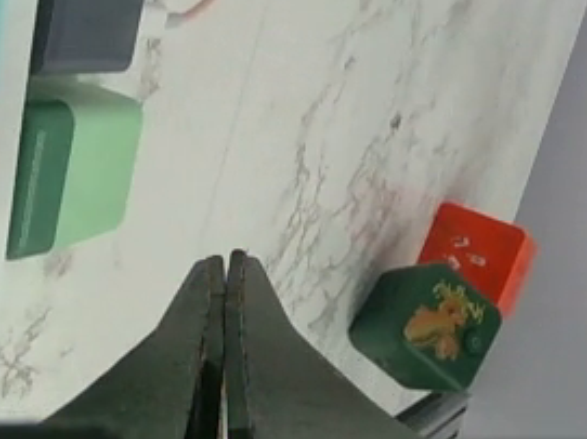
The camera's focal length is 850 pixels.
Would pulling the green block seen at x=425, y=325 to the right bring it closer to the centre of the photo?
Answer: no
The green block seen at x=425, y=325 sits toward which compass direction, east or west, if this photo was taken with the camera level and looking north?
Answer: east
